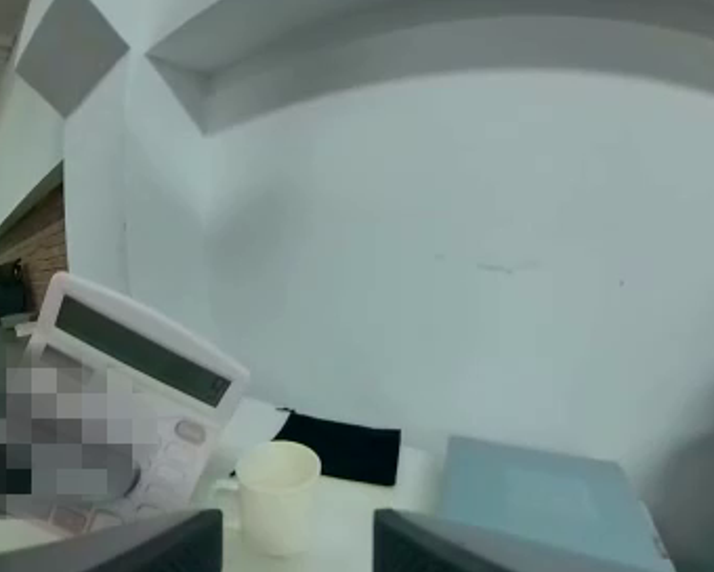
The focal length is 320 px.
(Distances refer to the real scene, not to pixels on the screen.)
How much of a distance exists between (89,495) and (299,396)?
50.8 cm

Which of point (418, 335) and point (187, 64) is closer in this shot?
point (418, 335)

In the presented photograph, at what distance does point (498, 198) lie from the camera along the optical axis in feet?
1.479

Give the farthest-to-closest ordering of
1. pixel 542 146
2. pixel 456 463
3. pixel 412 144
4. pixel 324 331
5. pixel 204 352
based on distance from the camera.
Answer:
pixel 324 331
pixel 412 144
pixel 542 146
pixel 456 463
pixel 204 352

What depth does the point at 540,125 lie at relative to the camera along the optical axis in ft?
1.381

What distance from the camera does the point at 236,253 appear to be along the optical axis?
639mm

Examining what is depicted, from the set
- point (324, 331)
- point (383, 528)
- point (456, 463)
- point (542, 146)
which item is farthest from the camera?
point (324, 331)

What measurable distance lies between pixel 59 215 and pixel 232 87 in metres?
1.200

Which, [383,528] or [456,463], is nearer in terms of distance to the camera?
[383,528]

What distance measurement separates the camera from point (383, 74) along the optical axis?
1.646 feet

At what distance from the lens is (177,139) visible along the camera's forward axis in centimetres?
60.0

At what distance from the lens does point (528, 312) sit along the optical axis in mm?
439

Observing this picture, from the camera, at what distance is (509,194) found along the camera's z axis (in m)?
0.445

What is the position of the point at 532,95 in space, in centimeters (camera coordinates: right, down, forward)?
(25.3, -27.4, 42.1)

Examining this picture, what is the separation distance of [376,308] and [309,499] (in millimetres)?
330

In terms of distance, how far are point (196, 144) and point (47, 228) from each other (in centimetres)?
133.5

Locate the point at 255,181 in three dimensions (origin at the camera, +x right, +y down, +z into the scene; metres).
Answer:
(-0.195, -0.213, 0.612)

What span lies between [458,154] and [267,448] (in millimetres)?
470

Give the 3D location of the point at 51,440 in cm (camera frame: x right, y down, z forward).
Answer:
(-13.8, 6.5, 9.1)

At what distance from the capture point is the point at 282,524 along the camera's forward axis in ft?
0.744

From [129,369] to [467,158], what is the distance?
1.603 feet

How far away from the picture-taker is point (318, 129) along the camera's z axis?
554mm

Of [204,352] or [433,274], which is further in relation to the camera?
[433,274]
